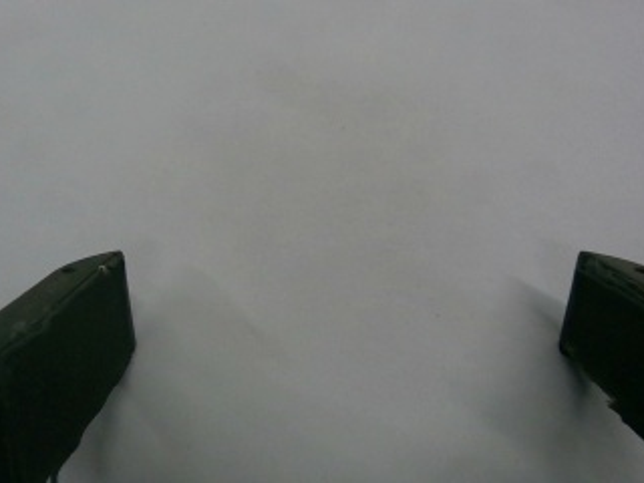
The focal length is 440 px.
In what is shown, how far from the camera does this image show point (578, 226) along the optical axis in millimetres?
110

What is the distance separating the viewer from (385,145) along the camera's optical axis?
11.9cm

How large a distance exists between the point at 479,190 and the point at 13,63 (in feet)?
0.465

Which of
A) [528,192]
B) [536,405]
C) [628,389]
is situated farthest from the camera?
[528,192]

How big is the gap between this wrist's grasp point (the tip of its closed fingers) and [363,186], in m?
0.021

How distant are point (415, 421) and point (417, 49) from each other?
10.7 centimetres

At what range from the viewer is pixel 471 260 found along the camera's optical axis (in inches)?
4.15

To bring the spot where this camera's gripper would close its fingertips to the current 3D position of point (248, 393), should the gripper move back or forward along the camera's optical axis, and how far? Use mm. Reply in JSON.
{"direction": "back", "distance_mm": 22}

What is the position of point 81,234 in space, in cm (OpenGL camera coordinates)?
(-5.9, 0.2, -10.5)

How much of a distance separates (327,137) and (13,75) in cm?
9.7

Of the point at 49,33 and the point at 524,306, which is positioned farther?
the point at 49,33

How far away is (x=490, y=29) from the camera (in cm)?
14.0

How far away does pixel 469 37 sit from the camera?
13.8cm

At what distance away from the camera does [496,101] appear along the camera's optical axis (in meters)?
0.127

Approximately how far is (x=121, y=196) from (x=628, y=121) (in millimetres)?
140

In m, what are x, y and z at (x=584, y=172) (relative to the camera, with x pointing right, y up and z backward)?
(0.069, 0.018, -0.117)

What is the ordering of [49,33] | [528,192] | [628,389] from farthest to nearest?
[49,33]
[528,192]
[628,389]

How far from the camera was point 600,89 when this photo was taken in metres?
0.130

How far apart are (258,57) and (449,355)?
10.1 centimetres

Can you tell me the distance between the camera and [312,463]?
0.281 feet

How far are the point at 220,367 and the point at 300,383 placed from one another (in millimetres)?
18

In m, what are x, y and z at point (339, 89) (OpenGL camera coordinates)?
(0.005, 0.044, -0.127)

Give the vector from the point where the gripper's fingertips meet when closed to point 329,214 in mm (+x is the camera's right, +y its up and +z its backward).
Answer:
(-3, 13, 3)

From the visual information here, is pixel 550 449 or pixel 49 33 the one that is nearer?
pixel 550 449

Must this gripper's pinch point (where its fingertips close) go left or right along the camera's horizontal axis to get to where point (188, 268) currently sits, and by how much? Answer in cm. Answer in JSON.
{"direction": "left", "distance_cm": 3.7}

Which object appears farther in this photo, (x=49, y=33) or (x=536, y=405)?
(x=49, y=33)

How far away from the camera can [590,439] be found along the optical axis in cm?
8.9
